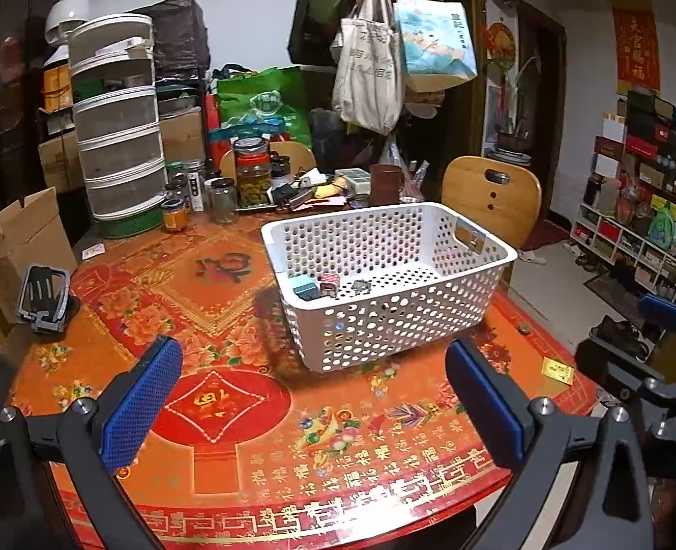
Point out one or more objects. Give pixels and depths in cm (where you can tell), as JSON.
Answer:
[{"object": "cardboard box", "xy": [18, 238]}, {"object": "white perforated basket", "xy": [471, 232], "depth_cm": 45.6}, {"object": "black phone stand", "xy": [43, 299]}, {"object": "red-and-white cube", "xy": [329, 282], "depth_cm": 48.0}, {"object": "red patterned table", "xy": [232, 441], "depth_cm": 29.2}, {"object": "small yellow card", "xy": [558, 370], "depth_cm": 35.5}]

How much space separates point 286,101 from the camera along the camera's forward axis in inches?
45.99

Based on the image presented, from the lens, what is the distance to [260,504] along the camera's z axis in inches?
9.21

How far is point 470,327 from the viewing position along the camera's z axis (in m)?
0.447

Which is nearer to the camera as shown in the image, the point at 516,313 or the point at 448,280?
the point at 448,280

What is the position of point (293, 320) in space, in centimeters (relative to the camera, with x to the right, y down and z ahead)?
(-5.3, 5.5, 36.8)

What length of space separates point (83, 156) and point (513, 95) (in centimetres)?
279.4

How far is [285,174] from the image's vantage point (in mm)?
863

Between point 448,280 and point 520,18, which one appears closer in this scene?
point 448,280

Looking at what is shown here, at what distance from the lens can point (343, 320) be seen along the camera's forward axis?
1.034 feet

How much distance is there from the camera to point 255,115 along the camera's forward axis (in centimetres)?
115.9

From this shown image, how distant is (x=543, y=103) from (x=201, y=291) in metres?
3.330

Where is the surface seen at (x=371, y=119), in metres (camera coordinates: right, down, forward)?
(0.122, -0.532, 0.982)

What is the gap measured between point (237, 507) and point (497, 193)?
1.218 m

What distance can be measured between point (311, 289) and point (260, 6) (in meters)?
1.596

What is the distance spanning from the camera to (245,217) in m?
0.794

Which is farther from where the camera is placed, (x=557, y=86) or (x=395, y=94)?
(x=557, y=86)

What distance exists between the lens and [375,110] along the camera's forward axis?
0.956m
